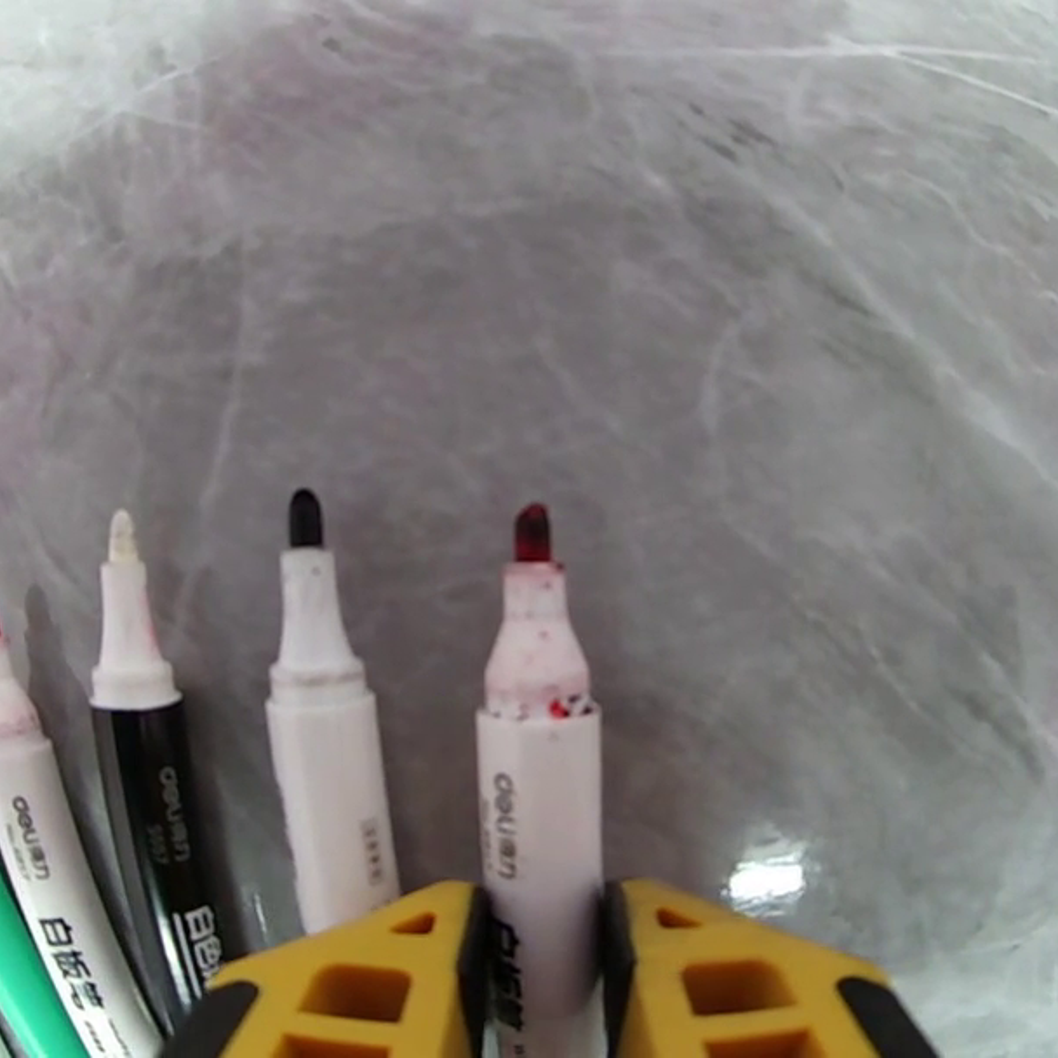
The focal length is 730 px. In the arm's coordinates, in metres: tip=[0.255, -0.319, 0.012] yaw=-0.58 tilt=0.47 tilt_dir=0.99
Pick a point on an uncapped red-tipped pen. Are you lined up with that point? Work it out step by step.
Uncapped red-tipped pen: pixel (538, 749)
Going straight down, the gripper lands at: (569, 905)
Gap right in the image: about -0.004 m
Gap up in the image: about 0.026 m
Image right, in the arm's axes = (cos(yaw), sin(yaw)) = (cos(-0.58), sin(-0.58)) = (0.836, -0.548)
Image up, in the arm's axes = (-sin(yaw), cos(yaw)) = (0.548, 0.836)
Move = gap right * image right + gap up * image up = -0.004 * (0.836, -0.548) + 0.026 * (0.548, 0.836) = (0.011, 0.024) m
Goal = tip + move = (0.255, -0.319) + (0.011, 0.024) = (0.266, -0.295) m
Distance to move = sqrt(0.011^2 + 0.024^2) = 0.026 m
Lined up (within 0.02 m)? 0.026 >= 0.02, so no
